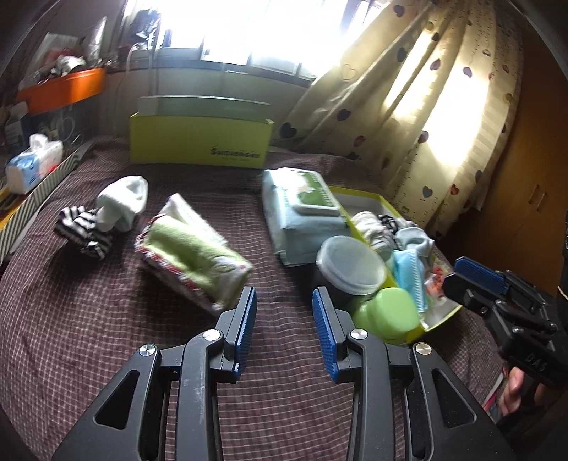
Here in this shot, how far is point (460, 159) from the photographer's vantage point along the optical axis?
643mm

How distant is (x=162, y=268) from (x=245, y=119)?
1.004 feet

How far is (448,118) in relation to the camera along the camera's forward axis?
1.907ft

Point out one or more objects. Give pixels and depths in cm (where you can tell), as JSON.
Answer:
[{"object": "round lidded tub", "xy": [351, 264], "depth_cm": 19.9}, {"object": "checked cloth", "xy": [88, 337]}, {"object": "folded green towel", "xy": [193, 255], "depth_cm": 18.0}]

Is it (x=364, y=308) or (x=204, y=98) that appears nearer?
(x=364, y=308)

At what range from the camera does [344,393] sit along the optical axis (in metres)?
0.15

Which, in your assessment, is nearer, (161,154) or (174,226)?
(174,226)

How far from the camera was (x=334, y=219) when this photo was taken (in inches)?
9.78

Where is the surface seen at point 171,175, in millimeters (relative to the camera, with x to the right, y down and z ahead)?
(-192, -108, 331)

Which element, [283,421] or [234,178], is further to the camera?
[234,178]

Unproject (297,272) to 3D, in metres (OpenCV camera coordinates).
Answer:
(0.017, 0.040, 0.252)

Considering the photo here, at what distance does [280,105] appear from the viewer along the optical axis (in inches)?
21.53

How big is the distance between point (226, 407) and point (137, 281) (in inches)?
5.70

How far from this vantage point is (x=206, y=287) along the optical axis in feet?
0.56

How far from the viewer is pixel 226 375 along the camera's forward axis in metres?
0.07

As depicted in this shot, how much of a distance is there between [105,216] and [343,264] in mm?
259

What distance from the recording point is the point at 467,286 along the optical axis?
0.11 m

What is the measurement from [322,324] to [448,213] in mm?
1066
